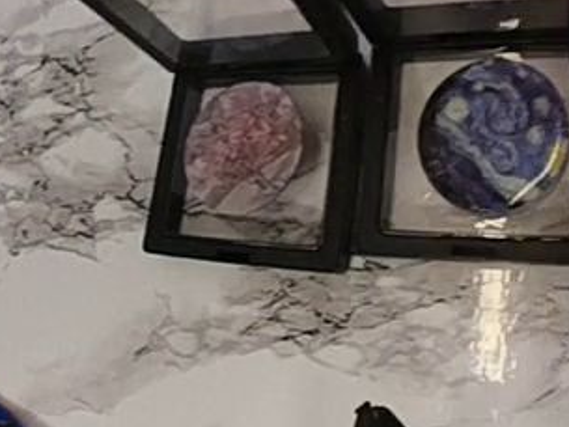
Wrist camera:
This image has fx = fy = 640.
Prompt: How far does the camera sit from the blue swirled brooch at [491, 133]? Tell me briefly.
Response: Close to 6.8 inches.

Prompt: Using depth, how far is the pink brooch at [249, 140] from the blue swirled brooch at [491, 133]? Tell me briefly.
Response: Just about 3.0 inches.

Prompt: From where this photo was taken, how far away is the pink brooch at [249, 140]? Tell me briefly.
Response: Maybe 8.0 inches.

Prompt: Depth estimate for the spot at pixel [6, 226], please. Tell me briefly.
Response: Estimated at 10.1 inches.

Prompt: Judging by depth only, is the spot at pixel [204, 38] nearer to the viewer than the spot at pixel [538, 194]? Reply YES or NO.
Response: NO

